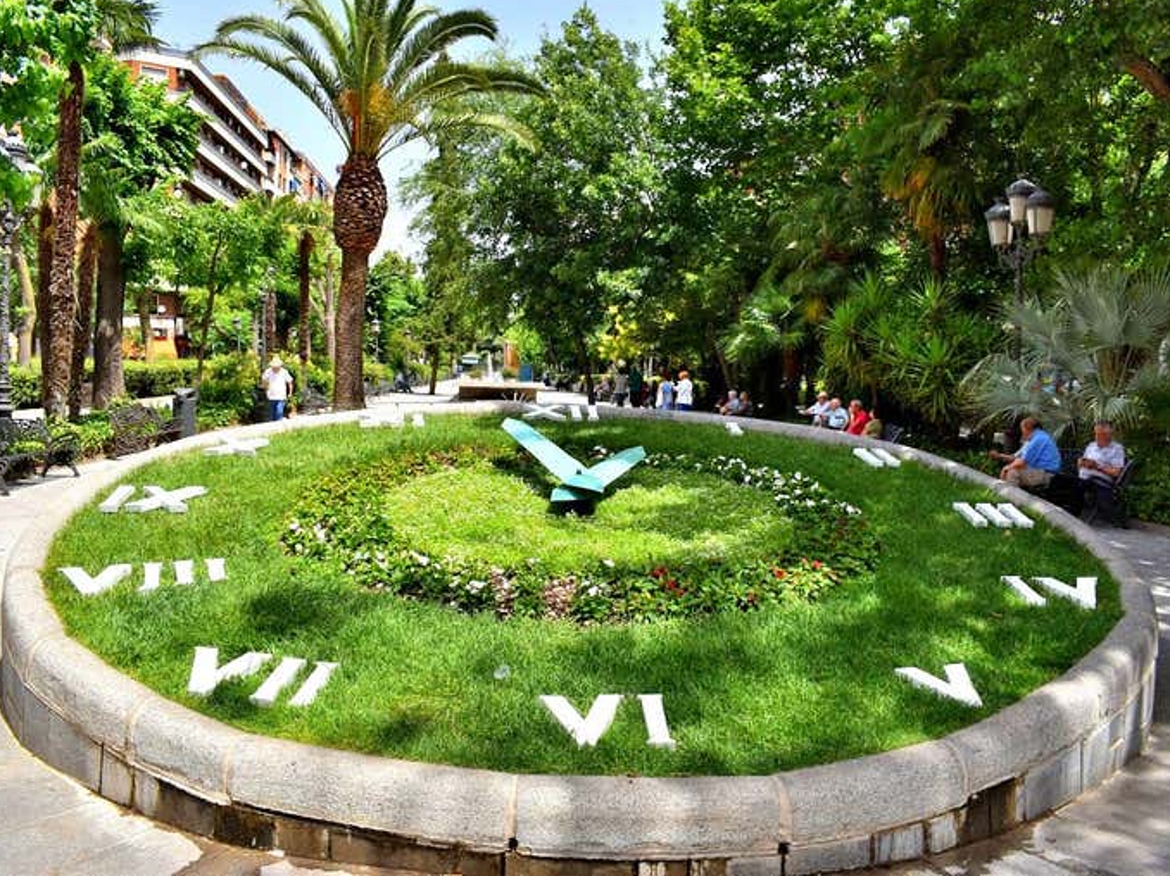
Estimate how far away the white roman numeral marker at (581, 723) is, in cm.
417.6
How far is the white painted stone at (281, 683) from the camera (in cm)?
450.4
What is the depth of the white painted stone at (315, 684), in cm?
446.9
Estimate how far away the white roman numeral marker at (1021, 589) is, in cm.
595.5
